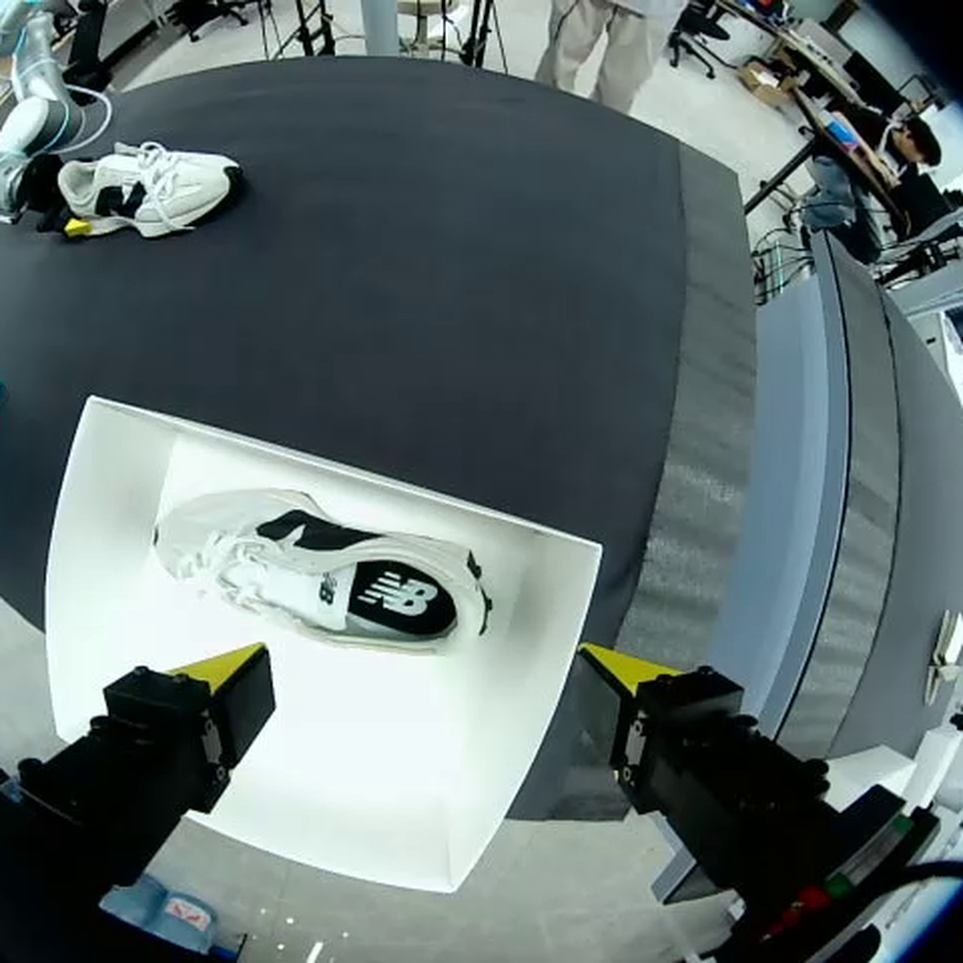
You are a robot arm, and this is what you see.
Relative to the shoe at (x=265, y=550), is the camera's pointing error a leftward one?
no
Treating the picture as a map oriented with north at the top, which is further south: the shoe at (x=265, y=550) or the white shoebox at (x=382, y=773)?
the white shoebox
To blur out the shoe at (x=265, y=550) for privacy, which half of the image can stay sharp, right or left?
right
